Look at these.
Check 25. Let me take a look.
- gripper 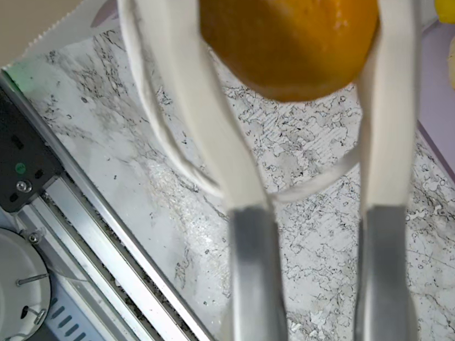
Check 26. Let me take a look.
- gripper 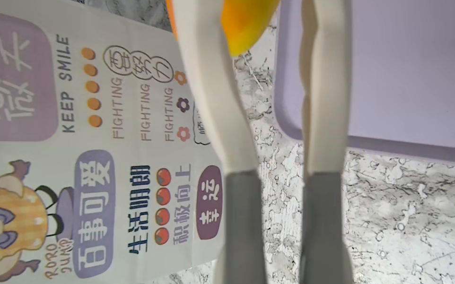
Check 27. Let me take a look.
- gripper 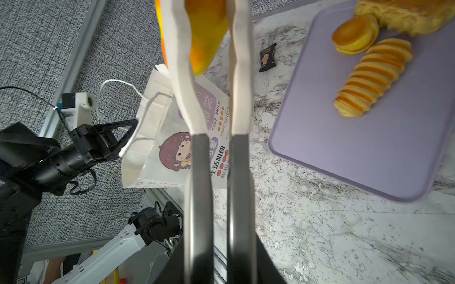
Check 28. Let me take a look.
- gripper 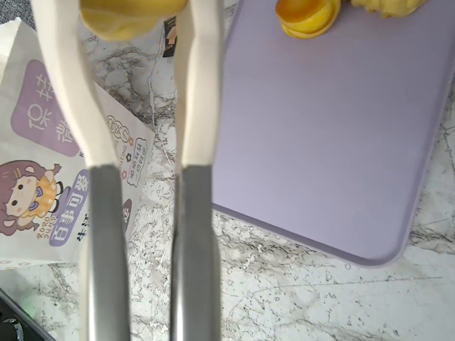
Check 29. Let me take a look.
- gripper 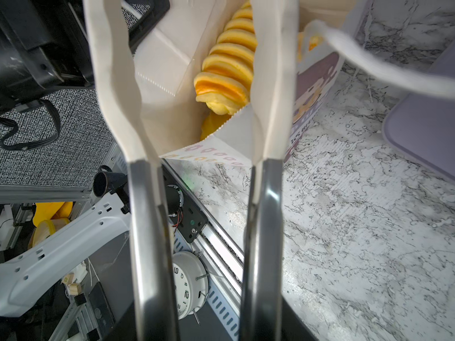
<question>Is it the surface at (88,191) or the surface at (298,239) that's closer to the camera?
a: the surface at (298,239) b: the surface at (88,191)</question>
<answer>a</answer>
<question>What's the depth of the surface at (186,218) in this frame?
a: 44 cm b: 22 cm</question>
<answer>a</answer>
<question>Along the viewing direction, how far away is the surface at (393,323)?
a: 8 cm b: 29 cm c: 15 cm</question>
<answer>b</answer>
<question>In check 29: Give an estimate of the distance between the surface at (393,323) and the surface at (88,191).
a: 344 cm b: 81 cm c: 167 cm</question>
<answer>b</answer>
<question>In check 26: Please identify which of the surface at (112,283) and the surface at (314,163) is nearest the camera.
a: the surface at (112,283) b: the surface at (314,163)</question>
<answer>b</answer>
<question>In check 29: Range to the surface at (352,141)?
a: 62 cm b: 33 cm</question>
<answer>b</answer>
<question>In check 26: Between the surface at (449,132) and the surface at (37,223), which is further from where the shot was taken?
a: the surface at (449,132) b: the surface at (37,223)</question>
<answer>b</answer>
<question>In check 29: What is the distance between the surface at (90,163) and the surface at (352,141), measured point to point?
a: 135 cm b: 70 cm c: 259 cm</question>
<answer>b</answer>
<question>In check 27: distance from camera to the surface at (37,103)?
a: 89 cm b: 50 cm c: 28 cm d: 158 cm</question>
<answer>b</answer>
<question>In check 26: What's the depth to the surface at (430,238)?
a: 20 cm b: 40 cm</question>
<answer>a</answer>
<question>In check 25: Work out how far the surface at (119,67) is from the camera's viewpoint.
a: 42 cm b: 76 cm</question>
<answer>a</answer>
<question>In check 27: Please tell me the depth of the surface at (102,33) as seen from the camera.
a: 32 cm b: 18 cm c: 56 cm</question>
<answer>c</answer>
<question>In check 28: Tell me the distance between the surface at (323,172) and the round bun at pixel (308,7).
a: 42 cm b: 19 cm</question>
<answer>b</answer>
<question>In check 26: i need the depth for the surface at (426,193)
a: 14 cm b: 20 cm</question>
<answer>b</answer>
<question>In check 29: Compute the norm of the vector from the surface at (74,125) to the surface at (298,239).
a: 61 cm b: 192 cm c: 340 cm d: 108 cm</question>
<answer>a</answer>
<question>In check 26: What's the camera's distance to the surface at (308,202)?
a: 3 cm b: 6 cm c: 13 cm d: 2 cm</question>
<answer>b</answer>
